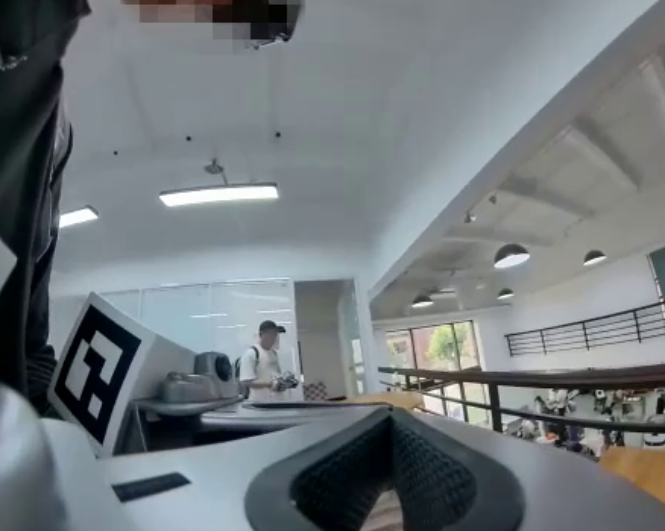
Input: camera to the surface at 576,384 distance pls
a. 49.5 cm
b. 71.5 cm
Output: a
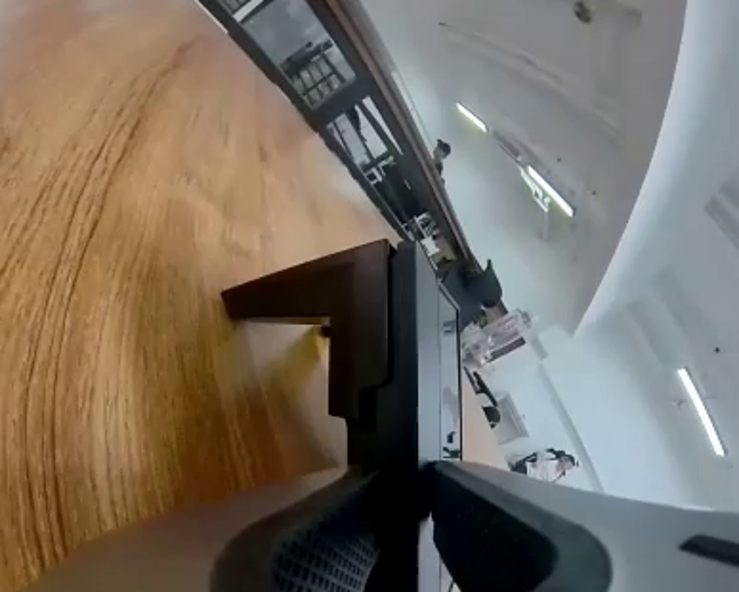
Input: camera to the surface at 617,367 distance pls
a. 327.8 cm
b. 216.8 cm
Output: a
